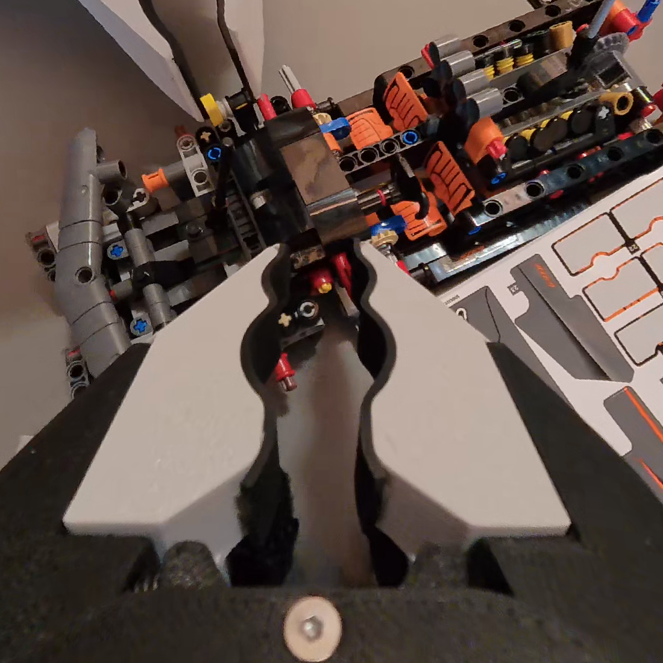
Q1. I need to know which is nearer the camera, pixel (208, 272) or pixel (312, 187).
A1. pixel (312, 187)

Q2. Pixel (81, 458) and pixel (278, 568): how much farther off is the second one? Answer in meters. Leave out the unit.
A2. 0.091

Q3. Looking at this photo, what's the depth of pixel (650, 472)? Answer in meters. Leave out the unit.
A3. 0.164

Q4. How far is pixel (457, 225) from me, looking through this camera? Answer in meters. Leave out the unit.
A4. 0.172

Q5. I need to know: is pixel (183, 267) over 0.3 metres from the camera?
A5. nope

